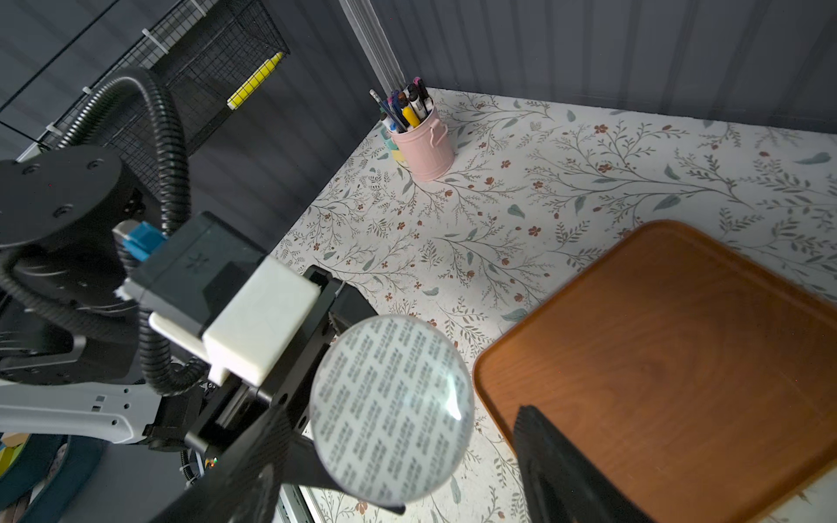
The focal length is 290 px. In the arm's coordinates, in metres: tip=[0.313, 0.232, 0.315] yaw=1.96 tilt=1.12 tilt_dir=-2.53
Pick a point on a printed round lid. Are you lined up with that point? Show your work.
Printed round lid: pixel (391, 409)
Where the gripper would land, going straight down: (407, 423)
Gap right in the picture ~ -0.004 m
Gap up in the picture ~ 0.003 m
Picture right, in the arm's axes = (cos(yaw), sin(yaw)) = (cos(1.96), sin(1.96)) = (-0.379, 0.925)
Picture up, in the arm's axes = (-sin(yaw), cos(yaw)) = (-0.925, -0.379)
Move = gap right * picture right + gap up * picture up = -0.004 * (-0.379, 0.925) + 0.003 * (-0.925, -0.379) = (-0.001, -0.005) m
New position = tip + move = (0.313, 0.232) + (-0.001, -0.005) = (0.312, 0.227) m
Distance to move = sqrt((-0.001)**2 + (-0.005)**2) = 0.005 m
Lined up (within 0.02 m)? 0.005 < 0.02, so yes
